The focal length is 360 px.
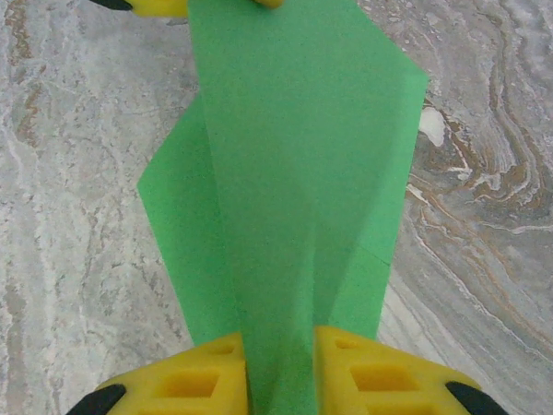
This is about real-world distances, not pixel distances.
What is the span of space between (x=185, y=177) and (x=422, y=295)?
0.094m

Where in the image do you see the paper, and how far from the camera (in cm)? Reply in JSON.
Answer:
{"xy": [299, 172], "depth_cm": 11.5}

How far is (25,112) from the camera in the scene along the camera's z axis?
6.05 inches

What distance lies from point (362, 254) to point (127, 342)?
0.259ft

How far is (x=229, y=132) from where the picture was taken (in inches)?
3.93

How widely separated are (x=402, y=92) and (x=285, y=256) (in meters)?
0.097

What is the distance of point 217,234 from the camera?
0.403 feet

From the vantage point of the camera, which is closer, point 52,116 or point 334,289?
point 334,289

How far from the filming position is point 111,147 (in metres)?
0.146

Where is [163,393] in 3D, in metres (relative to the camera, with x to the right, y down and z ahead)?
(-0.022, 0.036, 0.069)

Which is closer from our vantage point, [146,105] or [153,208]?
[153,208]

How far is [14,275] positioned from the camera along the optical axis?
11.9cm

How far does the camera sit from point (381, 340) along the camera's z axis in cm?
11.1

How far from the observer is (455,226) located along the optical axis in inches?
5.17

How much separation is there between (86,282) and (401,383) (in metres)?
0.101

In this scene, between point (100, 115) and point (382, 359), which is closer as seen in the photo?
point (382, 359)

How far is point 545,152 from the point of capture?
0.488ft

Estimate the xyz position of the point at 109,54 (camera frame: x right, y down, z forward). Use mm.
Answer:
(-80, -73, 172)
